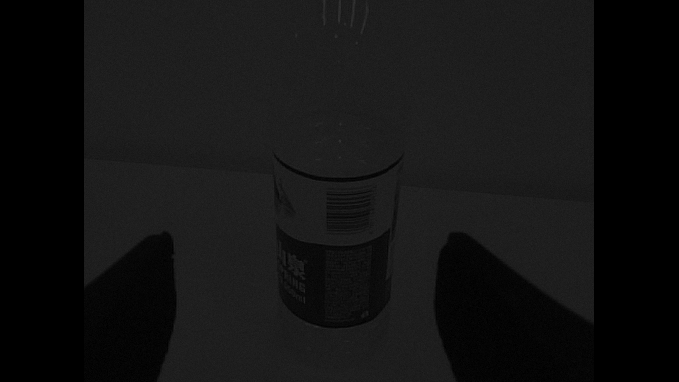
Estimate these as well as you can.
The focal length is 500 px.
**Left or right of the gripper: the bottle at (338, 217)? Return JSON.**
{"result": "right"}

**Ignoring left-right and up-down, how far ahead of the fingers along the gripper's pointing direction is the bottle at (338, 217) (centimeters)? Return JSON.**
{"result_cm": 9.1}

